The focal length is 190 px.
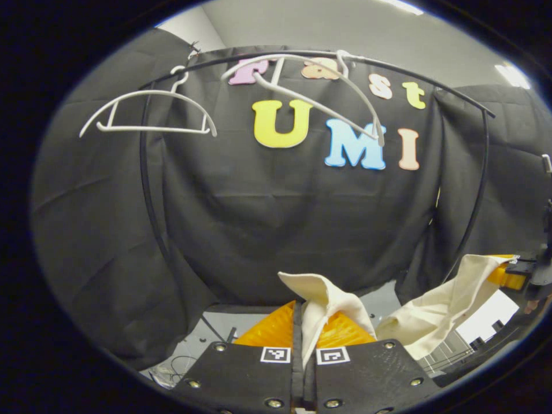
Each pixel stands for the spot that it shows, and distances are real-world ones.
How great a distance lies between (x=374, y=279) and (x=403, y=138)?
1.182 metres

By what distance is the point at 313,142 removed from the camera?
2.976ft

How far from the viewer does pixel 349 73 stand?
0.748 metres

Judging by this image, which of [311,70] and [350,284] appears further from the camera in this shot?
[350,284]

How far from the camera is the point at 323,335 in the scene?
0.081 m

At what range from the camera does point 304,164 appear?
929 mm

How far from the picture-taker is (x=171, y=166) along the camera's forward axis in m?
0.887

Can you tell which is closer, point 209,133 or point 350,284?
point 209,133

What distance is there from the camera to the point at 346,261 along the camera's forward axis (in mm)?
1092

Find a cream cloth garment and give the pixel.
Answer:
(443, 311)

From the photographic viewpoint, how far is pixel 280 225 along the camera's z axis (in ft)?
3.239

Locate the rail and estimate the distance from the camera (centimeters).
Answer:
(145,189), 39.7 centimeters

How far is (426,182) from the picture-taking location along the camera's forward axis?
35.91 inches

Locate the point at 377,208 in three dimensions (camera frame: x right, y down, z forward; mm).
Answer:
(607, 8, 988)

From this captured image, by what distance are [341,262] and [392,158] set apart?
818mm

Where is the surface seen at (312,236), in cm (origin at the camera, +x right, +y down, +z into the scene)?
(20.3, 18.8, 101.6)

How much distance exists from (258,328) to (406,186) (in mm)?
1215

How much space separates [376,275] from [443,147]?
3.858ft
